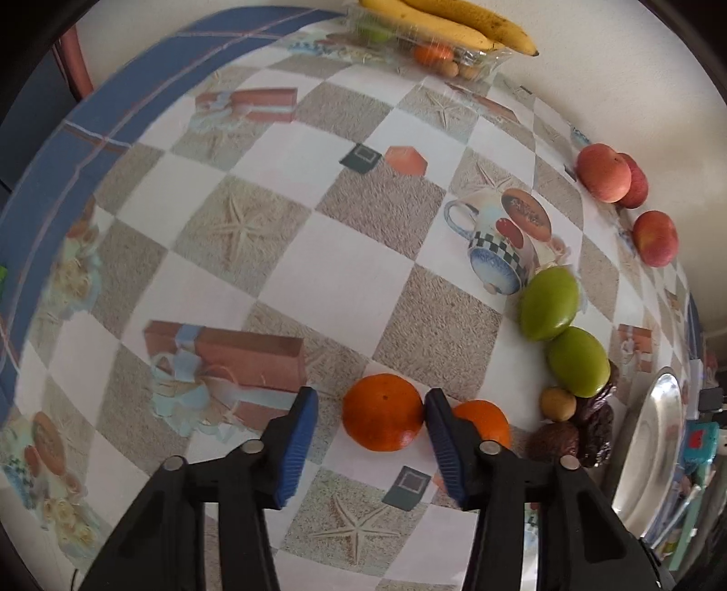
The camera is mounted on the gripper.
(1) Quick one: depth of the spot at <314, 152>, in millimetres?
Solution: Approximately 158 mm.
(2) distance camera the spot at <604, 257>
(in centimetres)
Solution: 19.7 cm or so.
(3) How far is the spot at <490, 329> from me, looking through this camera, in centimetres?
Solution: The spot at <490, 329> sits about 16.0 cm away.
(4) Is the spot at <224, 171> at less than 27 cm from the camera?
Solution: yes
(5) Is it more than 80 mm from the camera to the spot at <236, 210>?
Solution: yes
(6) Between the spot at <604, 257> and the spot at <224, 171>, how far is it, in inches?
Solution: It comes to 13.0 in.
